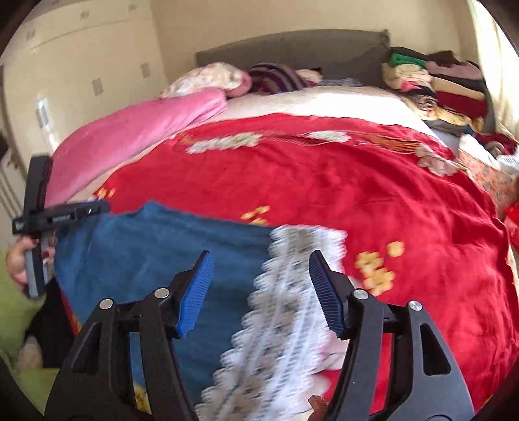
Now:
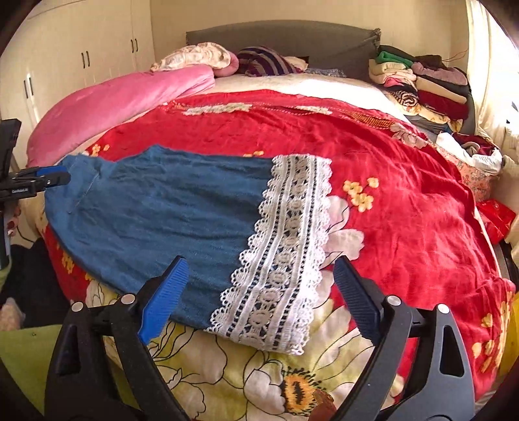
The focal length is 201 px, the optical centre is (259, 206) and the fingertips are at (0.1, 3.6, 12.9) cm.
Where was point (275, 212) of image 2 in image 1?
[267, 304]
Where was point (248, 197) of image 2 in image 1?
[238, 285]
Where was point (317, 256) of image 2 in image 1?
[308, 362]
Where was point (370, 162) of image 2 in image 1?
[393, 217]
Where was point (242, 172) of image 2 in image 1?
[235, 248]
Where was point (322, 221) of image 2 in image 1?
[322, 320]
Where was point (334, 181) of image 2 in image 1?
[347, 256]
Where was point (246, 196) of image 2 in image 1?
[236, 283]
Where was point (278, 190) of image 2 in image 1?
[274, 276]
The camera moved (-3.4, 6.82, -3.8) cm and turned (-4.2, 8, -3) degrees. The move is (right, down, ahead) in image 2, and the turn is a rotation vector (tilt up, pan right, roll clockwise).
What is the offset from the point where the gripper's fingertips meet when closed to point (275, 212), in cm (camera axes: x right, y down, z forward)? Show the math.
Match in image 1: (267, 304)
Lens distortion: too large to triangulate
Depth ≈ 19.1 cm
Right of the camera = (x − centre x) × depth ÷ focal length = (275 − 259) × 19.1 ÷ 201 = 1.5 cm
Down from the camera = (y − centre y) × depth ÷ focal length = (212 − 206) × 19.1 ÷ 201 = 0.6 cm
Offset = (right, down, depth) − fingertips = (1.5, 0.6, 19.1) − (0.1, 3.6, 12.9) = (1.4, -3.0, 6.2) cm
Between the fingers? no
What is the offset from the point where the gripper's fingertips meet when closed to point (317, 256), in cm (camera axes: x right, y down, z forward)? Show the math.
Match in image 1: (308, 362)
Lens distortion: too large to triangulate
Depth ≈ 15.8 cm
Right of the camera ≈ 4.8 cm
Down from the camera ≈ 4.1 cm
Offset = (right, down, depth) − fingertips = (4.8, 4.1, 15.8) − (0.1, 3.6, 12.9) = (4.7, 0.5, 2.9) cm
Between the fingers? no
